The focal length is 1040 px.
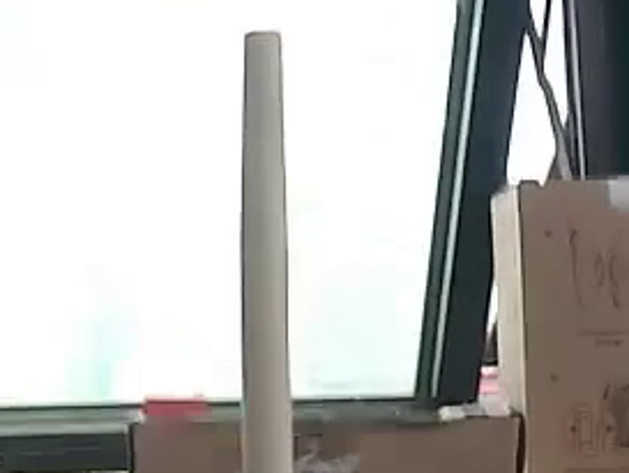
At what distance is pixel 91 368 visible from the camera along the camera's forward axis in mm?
776

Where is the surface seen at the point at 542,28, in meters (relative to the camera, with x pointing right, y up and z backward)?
(0.172, 0.154, -0.818)

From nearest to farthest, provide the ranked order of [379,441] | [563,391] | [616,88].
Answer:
[379,441]
[563,391]
[616,88]

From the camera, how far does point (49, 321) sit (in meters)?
0.767

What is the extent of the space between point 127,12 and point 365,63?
0.185 meters

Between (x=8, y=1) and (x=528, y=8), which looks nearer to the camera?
(x=8, y=1)

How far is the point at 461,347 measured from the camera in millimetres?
846

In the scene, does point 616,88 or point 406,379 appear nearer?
point 616,88

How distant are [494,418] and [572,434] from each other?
0.325 ft

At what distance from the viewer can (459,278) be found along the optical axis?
0.843 m

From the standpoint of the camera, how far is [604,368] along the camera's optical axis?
0.564 meters

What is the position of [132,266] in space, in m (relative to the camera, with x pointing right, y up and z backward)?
(-0.137, -0.022, -0.783)

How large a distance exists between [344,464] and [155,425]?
87 mm

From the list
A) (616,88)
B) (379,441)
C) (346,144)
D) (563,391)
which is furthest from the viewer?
(346,144)

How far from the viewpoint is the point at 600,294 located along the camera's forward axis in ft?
1.872

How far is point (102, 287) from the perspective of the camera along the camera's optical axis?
0.777 meters

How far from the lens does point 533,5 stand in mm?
835

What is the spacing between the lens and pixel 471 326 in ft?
2.783

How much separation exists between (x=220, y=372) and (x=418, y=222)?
7.93 inches

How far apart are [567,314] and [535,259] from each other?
35 millimetres

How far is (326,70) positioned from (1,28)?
0.240m

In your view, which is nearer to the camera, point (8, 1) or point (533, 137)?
point (8, 1)

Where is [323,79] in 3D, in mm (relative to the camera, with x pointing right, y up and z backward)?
(7, 119, -822)
